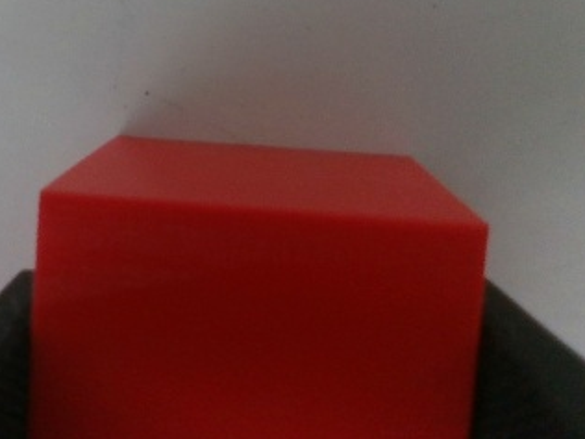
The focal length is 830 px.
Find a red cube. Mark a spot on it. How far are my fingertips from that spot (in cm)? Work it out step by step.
Where the fingertips would meet: at (235, 343), depth ≈ 11.9 cm
Red cube: at (260, 289), depth ≈ 9.4 cm
Ahead = object depth - fingertip depth = 9.4 - 11.9 = -2.5 cm
Right of the fingertips ≈ 0.1 cm
Down from the fingertips ≈ -1.3 cm
Straight-line distance = √(ahead² + right² + down²) = √((-2.5)² + 0.1² + (-1.3)²) = 2.8 cm
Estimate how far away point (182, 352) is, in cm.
9.5
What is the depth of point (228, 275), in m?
0.094
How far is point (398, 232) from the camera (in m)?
0.093
